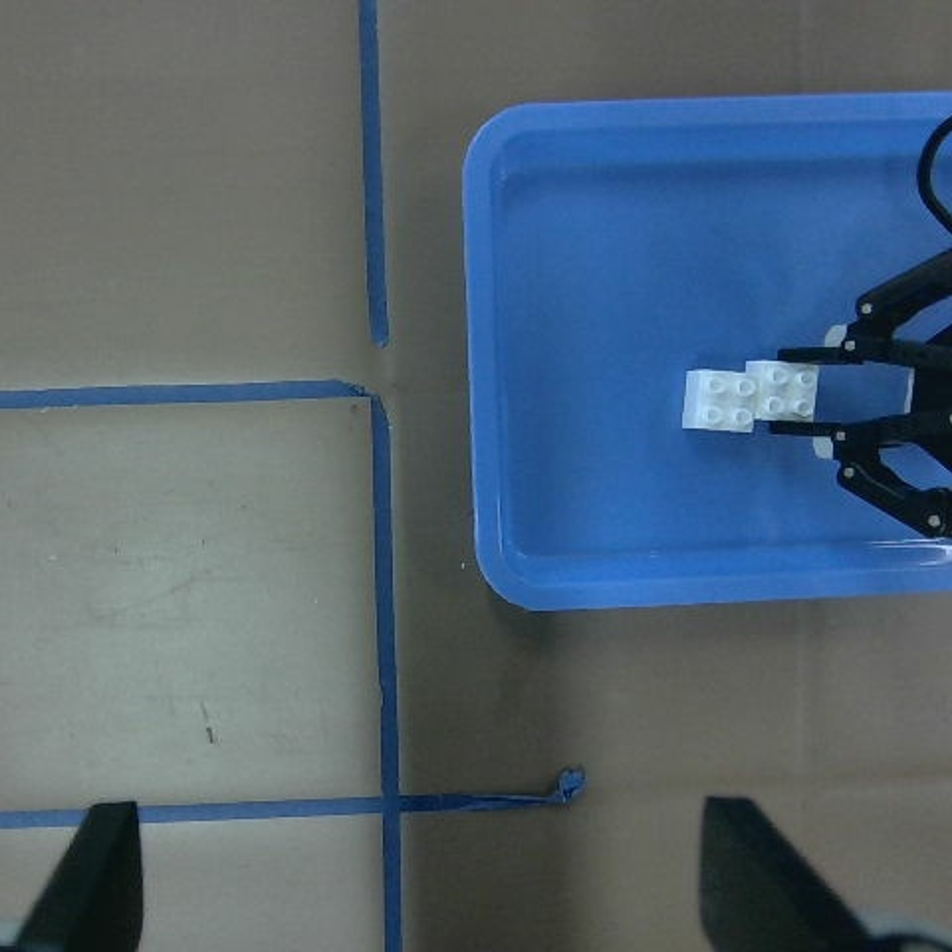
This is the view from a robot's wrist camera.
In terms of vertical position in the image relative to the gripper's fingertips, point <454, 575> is further up.
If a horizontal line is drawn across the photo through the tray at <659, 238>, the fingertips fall below it.
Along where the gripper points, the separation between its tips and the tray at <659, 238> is 36.8 cm.
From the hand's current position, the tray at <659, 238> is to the right.
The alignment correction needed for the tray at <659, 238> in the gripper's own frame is 15.7 cm right and 15.3 cm up.
